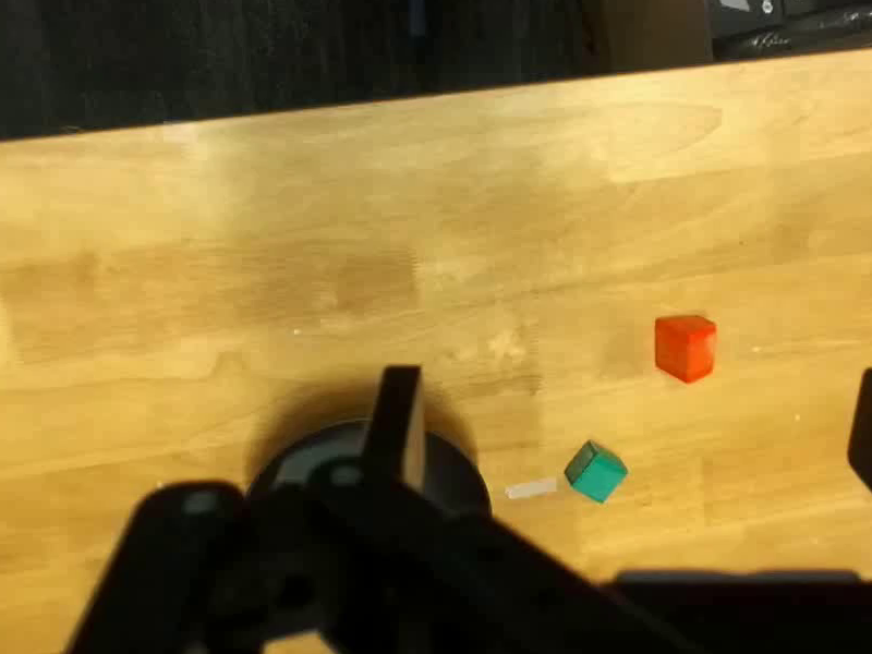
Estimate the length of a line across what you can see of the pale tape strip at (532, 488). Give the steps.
Actual size ≈ 4.2 cm
Endpoints: (505, 494), (557, 484)
Size in the image = √((557 - 505)² + (494 - 484)²) = 53 px
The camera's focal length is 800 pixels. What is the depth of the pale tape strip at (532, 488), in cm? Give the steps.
Distance = focal length · actual size / size in the image = 800 · 4.2 / 53 = 63.4 cm
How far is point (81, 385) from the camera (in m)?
0.543
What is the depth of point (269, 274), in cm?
54.0
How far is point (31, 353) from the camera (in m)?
0.531
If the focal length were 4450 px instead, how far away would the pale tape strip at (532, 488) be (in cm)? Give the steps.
Distance = focal length · actual size / size in the image = 4450 · 4.2 / 53 = 352.6 cm
